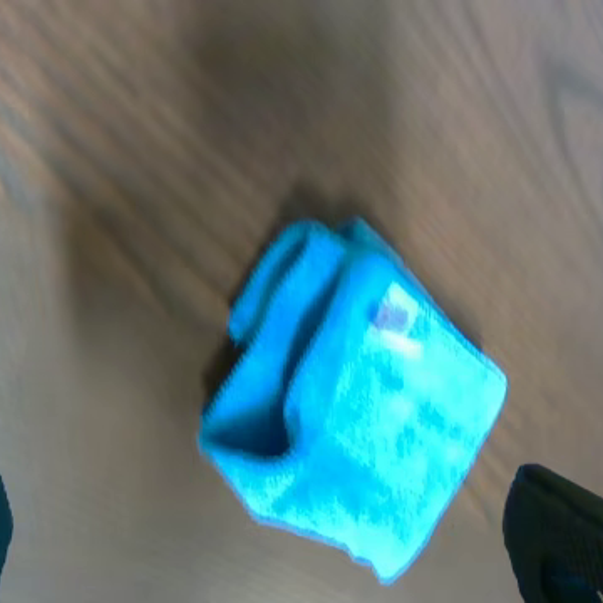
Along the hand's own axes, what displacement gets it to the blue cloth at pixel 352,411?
Go 4.5 centimetres to the right, 7.2 centimetres down and 11.8 centimetres forward.
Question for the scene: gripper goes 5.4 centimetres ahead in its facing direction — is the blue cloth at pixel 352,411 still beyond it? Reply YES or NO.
YES.
